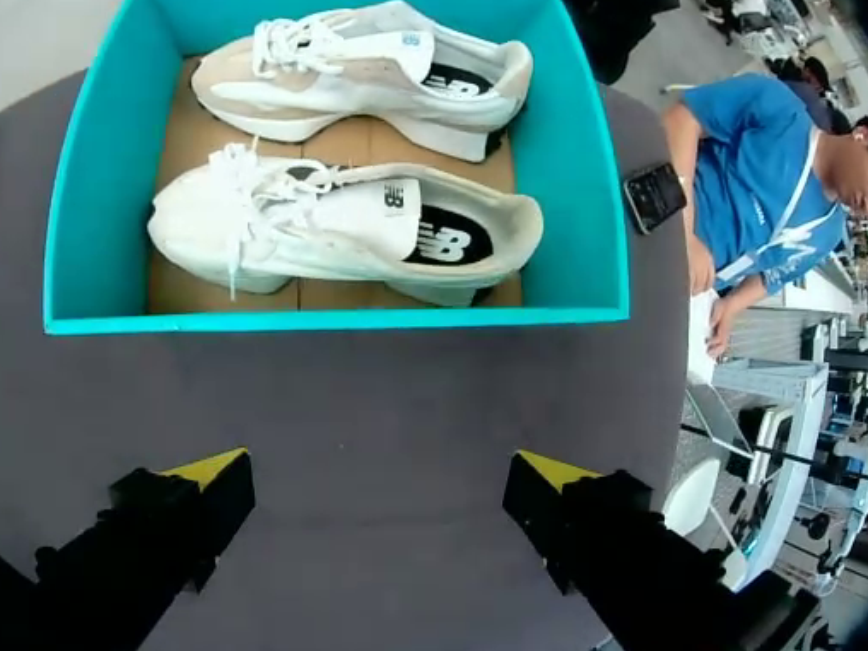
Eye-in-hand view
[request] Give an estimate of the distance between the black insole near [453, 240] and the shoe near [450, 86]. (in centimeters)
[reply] About 14.7 centimeters apart.
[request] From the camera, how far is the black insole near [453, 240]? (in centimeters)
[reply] I'd say 27.1 centimeters.
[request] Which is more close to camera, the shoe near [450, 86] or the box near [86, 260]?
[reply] It looks like the box is nearer.
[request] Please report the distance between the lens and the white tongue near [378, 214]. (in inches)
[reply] About 8.2 inches.
